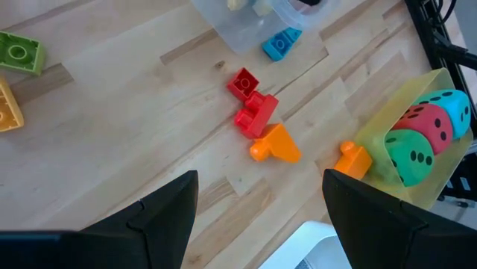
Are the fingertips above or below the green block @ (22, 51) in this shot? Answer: below
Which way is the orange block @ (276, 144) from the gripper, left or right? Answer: right
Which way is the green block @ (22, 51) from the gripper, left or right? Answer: left
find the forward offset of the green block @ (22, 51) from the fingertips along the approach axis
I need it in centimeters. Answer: 15.2 centimeters
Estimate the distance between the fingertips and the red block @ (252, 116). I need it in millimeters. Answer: 230 millimeters
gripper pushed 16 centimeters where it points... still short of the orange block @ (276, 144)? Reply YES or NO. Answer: YES
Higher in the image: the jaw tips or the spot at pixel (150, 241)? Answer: the jaw tips
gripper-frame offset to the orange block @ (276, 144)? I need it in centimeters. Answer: right by 3.9 centimeters, then down by 7.2 centimeters, then forward by 22.2 centimeters
